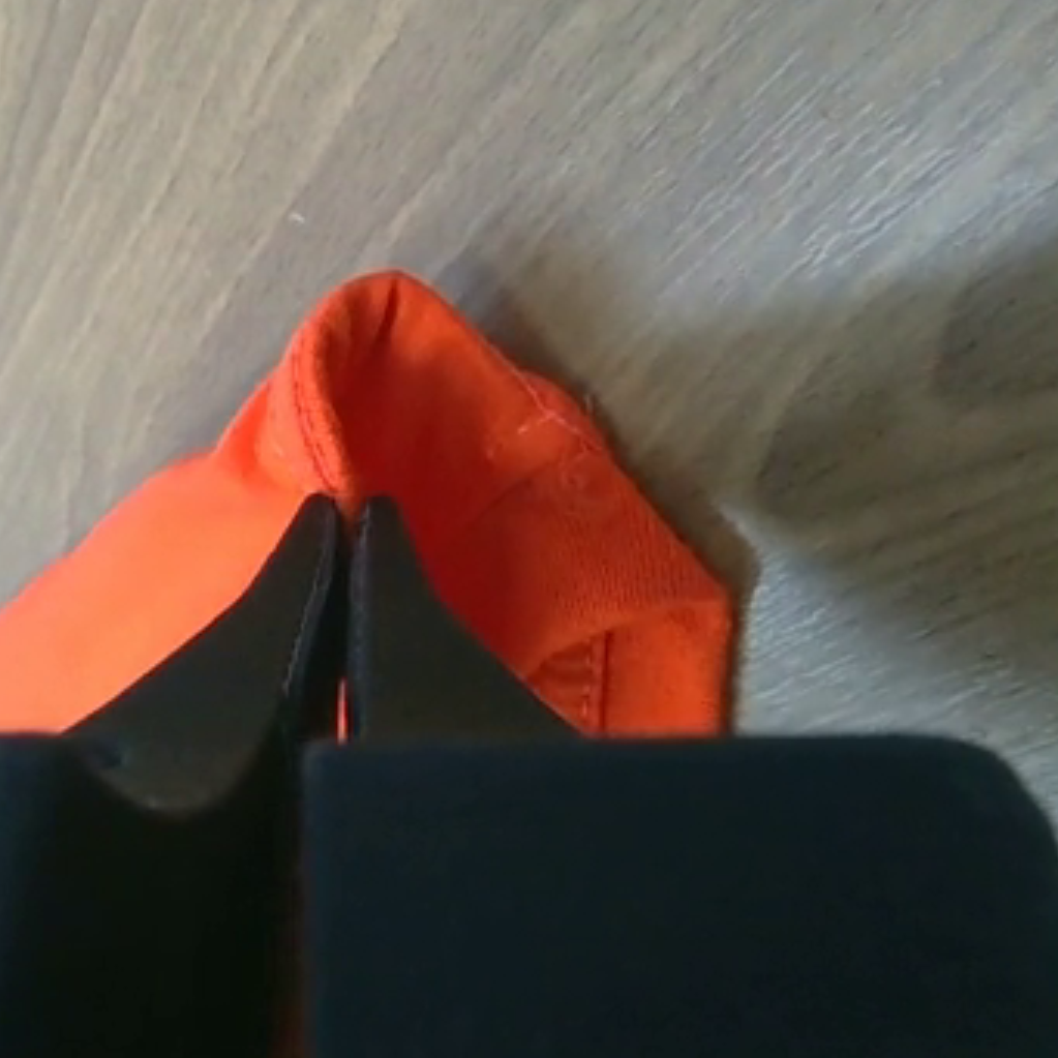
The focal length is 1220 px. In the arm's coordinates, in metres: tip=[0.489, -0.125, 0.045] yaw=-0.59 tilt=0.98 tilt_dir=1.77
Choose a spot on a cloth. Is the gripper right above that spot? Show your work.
Cloth: pixel (395, 401)
Where the gripper would land: (441, 489)
Gap right in the picture ~ -0.007 m
Gap up in the picture ~ 0.011 m
Picture right, in the arm's axes = (cos(yaw), sin(yaw)) = (cos(-0.59), sin(-0.59)) = (0.831, -0.556)
Picture up, in the arm's axes = (-sin(yaw), cos(yaw)) = (0.556, 0.831)
Move = gap right * picture right + gap up * picture up = -0.007 * (0.831, -0.556) + 0.011 * (0.556, 0.831) = (0.000, 0.013) m
Goal = tip + move = (0.489, -0.125) + (0.000, 0.013) = (0.489, -0.112) m
Length of the move = sqrt(0.000**2 + 0.013**2) = 0.013 m
Lined up (within 0.02 m)? 0.013 < 0.02, so yes
